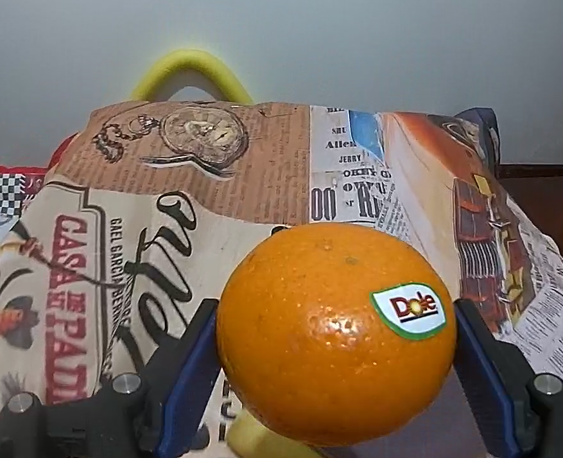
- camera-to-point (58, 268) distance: 34.2 centimetres
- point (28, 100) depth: 112.9 centimetres
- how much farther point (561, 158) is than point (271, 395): 166.4 centimetres
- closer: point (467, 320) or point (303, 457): Point (467, 320)
